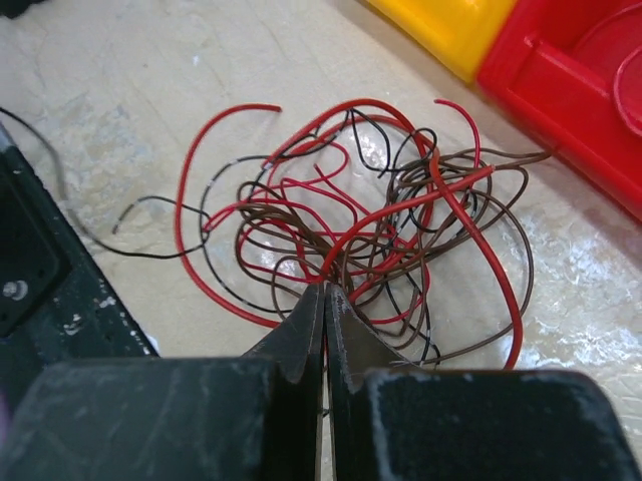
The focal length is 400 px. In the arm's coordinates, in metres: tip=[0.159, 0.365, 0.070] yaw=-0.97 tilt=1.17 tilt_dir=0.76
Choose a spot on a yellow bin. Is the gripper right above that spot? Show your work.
Yellow bin: pixel (457, 30)
Where the gripper would land: (361, 308)
Gap right in the picture ≈ 0.057 m
Gap up in the picture ≈ 0.111 m
Picture right, in the arm's axes = (cos(yaw), sin(yaw)) = (cos(-0.97), sin(-0.97)) = (0.565, -0.825)
Picture up, in the arm's axes = (-sin(yaw), cos(yaw)) = (0.825, 0.565)
Move = gap right × picture right + gap up × picture up = 0.057 × (0.565, -0.825) + 0.111 × (0.825, 0.565) = (0.124, 0.016) m
New position = tip + move = (0.159, 0.365) + (0.124, 0.016) = (0.283, 0.381) m
Length of the move = √(0.124² + 0.016²) = 0.125 m
Lined up (within 0.02 m)? 0.125 ≥ 0.02, so no
